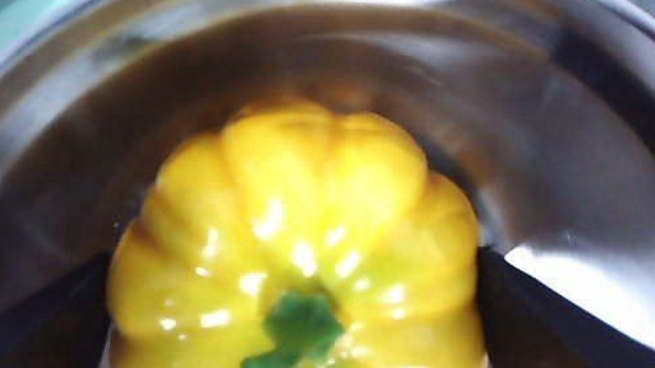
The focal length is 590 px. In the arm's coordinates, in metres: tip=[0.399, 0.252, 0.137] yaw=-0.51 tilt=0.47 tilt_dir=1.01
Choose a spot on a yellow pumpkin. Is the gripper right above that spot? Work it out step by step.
Yellow pumpkin: pixel (294, 223)
Where the gripper would land: (297, 271)
Offset right in the image ~ -0.002 m
Offset up in the image ~ 0.012 m
Image right, in the arm's axes = (cos(yaw), sin(yaw)) = (cos(-0.51), sin(-0.51)) = (0.873, -0.488)
Image up, in the arm's axes = (-sin(yaw), cos(yaw)) = (0.488, 0.873)
Move = offset right * image right + offset up * image up = -0.002 * (0.873, -0.488) + 0.012 * (0.488, 0.873) = (0.004, 0.011) m
Goal = tip + move = (0.399, 0.252) + (0.004, 0.011) = (0.403, 0.263) m
Length of the move = sqrt(0.004**2 + 0.011**2) = 0.012 m
Lined up (within 0.02 m)? 0.012 < 0.02, so yes
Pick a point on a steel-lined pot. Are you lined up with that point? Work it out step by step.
Steel-lined pot: pixel (256, 11)
Where the gripper would land: (297, 271)
Offset right in the image ~ -0.009 m
Offset up in the image ~ 0.047 m
Image right, in the arm's axes = (cos(yaw), sin(yaw)) = (cos(-0.51), sin(-0.51)) = (0.873, -0.488)
Image up, in the arm's axes = (-sin(yaw), cos(yaw)) = (0.488, 0.873)
Move = offset right * image right + offset up * image up = -0.009 * (0.873, -0.488) + 0.047 * (0.488, 0.873) = (0.015, 0.045) m
Goal = tip + move = (0.399, 0.252) + (0.015, 0.045) = (0.414, 0.297) m
Length of the move = sqrt(0.015**2 + 0.045**2) = 0.047 m
Lined up (within 0.02 m)? 0.047 >= 0.02, so no
